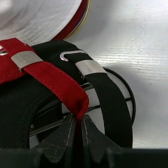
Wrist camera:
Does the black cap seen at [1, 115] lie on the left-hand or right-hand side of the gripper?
Left

